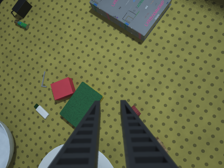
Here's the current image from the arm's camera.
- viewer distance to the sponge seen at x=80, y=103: 16.9 inches.
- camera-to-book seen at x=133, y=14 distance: 16.9 inches.
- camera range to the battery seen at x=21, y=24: 20.0 inches.
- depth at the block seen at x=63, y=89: 17.4 inches.
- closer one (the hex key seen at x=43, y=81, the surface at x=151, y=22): The surface at x=151, y=22.
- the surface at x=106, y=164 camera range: 15.9 inches.
